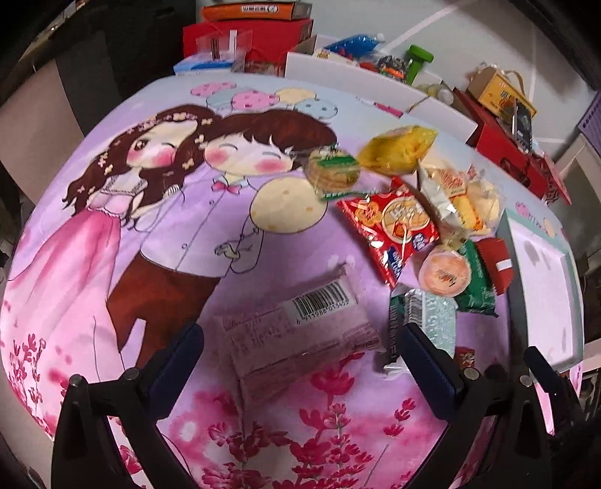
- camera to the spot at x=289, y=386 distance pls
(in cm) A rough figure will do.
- It's 13 cm away.
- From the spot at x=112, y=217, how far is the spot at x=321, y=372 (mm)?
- It comes to 223 mm.
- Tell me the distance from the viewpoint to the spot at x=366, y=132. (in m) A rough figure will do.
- Roughly 0.26 m.
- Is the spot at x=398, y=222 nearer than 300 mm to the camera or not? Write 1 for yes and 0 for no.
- 1
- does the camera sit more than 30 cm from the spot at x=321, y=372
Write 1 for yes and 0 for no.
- 0
